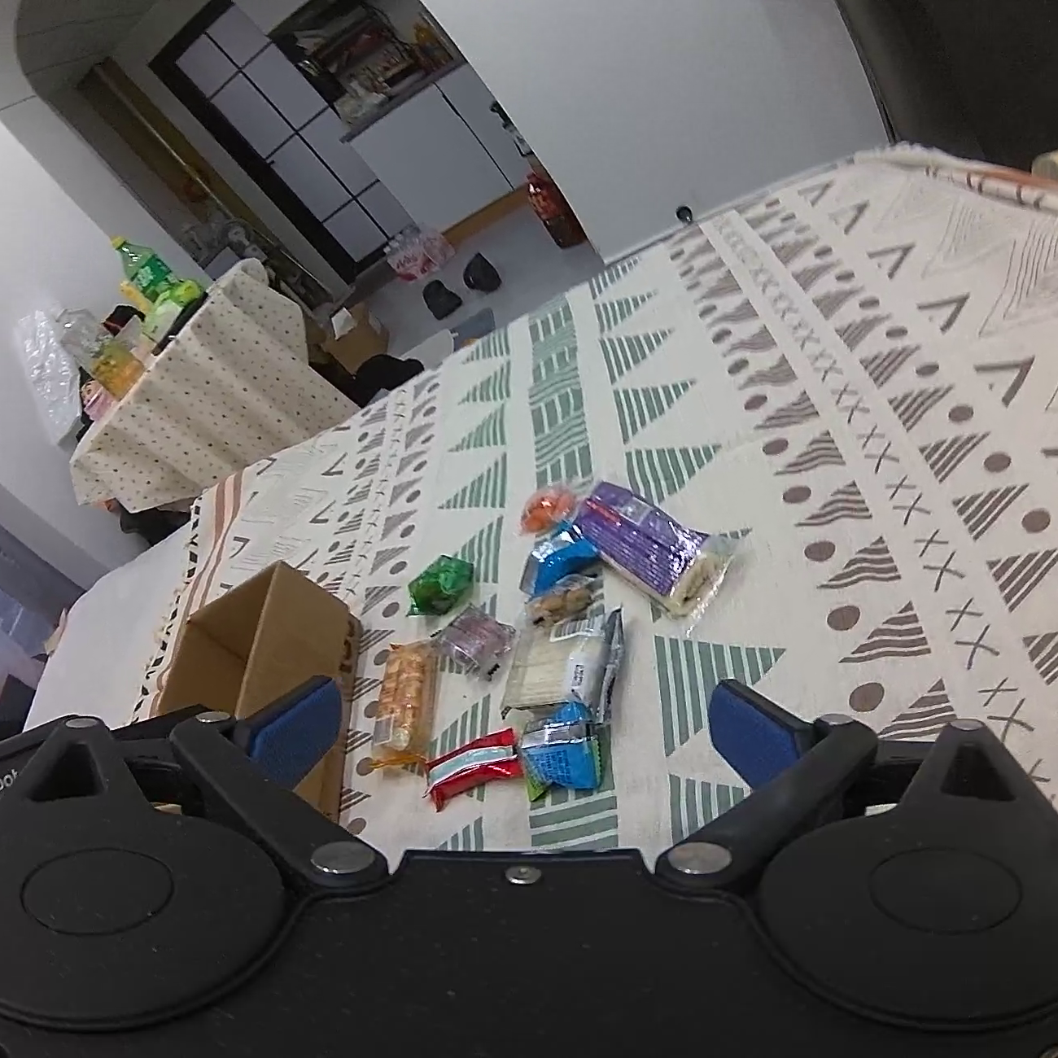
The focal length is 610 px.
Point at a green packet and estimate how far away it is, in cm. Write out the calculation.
Location: (441, 584)
Endpoints: (441, 556), (441, 615)
Apparent size = 615 - 556 = 59 px
Actual size ≈ 4.5 cm
Distance from the camera = focal length · actual size / apparent size = 610 · 4.5 / 59 = 46.5 cm
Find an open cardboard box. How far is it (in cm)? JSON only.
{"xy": [278, 644], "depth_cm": 40.0}
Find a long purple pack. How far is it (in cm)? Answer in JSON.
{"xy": [649, 546], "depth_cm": 35.1}
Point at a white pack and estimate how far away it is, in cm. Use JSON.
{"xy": [563, 664], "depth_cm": 32.8}
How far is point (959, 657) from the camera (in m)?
0.22
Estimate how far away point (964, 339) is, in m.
0.31
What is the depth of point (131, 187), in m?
2.39
